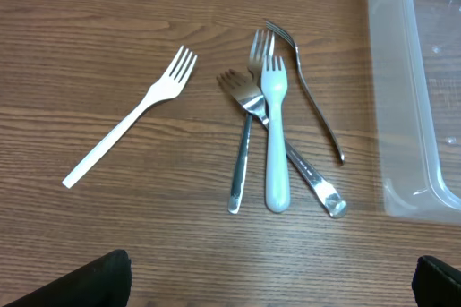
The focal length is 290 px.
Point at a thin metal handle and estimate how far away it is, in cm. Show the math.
Position in the image: (238, 183)
Opposite edges: (233, 213), (249, 114)
Size in the image = √((249 - 233)² + (213 - 114)²) = 100 px
Actual size ≈ 9.8 cm
Depth = focal length · actual size / size in the image = 290 · 9.8 / 100 = 28.4 cm
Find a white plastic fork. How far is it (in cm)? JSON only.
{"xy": [274, 74], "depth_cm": 28.6}
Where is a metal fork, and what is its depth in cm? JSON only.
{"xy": [271, 26], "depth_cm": 33.4}
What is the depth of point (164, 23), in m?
0.33
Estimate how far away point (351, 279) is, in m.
0.25
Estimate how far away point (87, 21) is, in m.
0.32
